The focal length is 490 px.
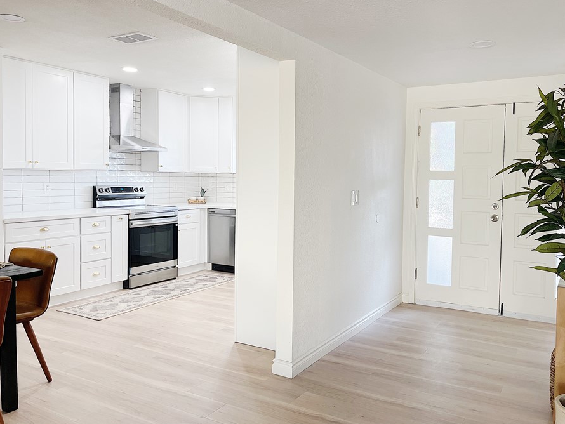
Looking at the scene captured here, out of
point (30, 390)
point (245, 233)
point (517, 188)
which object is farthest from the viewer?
point (517, 188)

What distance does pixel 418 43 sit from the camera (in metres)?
3.47

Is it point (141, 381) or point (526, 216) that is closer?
point (141, 381)

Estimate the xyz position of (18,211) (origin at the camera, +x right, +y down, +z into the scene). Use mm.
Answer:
(-2772, -12, 5197)

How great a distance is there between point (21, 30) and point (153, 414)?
3.01 metres

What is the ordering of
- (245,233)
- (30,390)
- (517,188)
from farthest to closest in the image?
(517,188) → (245,233) → (30,390)

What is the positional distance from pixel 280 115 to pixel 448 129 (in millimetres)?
2472

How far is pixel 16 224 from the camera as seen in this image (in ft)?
15.0

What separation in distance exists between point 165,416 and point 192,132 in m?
4.67

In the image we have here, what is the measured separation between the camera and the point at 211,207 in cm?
677

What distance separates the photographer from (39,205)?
5.40m

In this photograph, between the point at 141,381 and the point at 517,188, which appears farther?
the point at 517,188

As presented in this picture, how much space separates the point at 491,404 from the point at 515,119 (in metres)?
2.90

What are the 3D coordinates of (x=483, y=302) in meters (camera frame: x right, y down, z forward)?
(2.08, 0.93, 5.02)

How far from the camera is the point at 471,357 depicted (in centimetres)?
379

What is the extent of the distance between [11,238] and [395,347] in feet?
11.7

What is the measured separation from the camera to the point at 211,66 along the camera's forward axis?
489 centimetres

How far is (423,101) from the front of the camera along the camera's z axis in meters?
5.20

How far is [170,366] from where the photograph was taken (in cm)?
355

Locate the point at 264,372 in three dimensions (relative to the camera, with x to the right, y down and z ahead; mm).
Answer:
(-126, 1130, 3469)

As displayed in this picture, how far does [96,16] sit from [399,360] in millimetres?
3311

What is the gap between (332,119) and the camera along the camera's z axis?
3.78m

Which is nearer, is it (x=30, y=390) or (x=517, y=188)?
(x=30, y=390)
